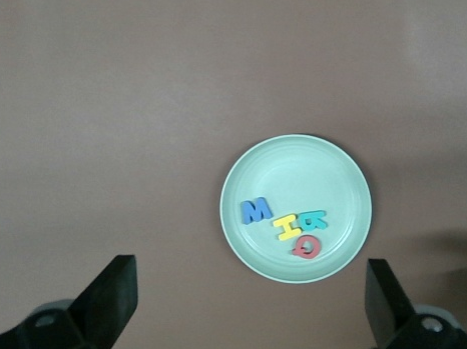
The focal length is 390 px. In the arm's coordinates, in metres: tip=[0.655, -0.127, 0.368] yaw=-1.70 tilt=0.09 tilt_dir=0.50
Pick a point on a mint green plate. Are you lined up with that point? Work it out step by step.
Mint green plate: at (301, 172)
Where the gripper would land: (285, 173)
Gap right in the image ≈ 0.022 m
Gap up in the image ≈ 0.001 m
Image right, in the arm's axes = (cos(yaw), sin(yaw)) = (cos(-1.70), sin(-1.70)) = (-0.129, -0.992)
Image up, in the arm's axes = (-sin(yaw), cos(yaw)) = (0.992, -0.129)
Move = gap right × image right + gap up × image up = 0.022 × (-0.129, -0.992) + 0.001 × (0.992, -0.129) = (-0.002, -0.022) m
Target = tip + move = (0.655, -0.127) + (-0.002, -0.022) = (0.653, -0.149) m
Length of the move = √((-0.002)² + (-0.022)²) = 0.022 m
Lined up (within 0.02 m)? 0.022 ≥ 0.02, so no
